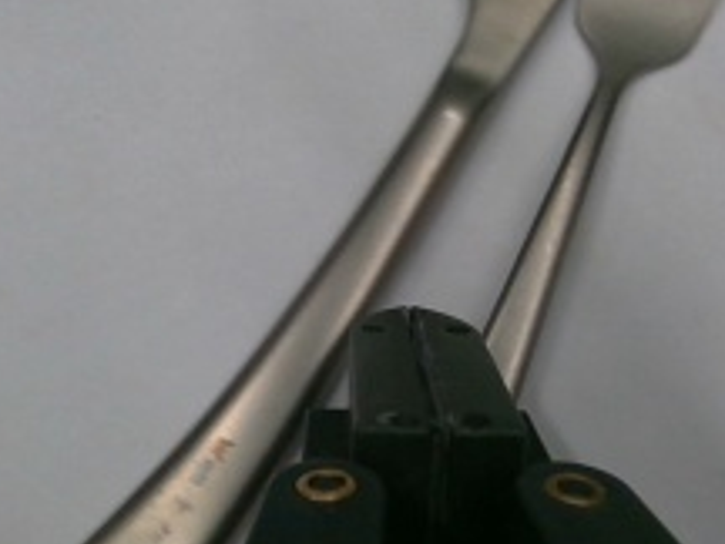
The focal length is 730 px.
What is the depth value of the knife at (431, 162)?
The camera is 124 mm from the knife at (431, 162).

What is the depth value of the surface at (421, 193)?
The camera is 123 mm from the surface at (421, 193).

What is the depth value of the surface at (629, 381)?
The camera is 115 mm from the surface at (629, 381).

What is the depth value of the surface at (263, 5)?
The camera is 146 mm from the surface at (263, 5).

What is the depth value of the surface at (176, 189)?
The camera is 131 mm from the surface at (176, 189).

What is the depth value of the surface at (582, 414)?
The camera is 113 mm from the surface at (582, 414).

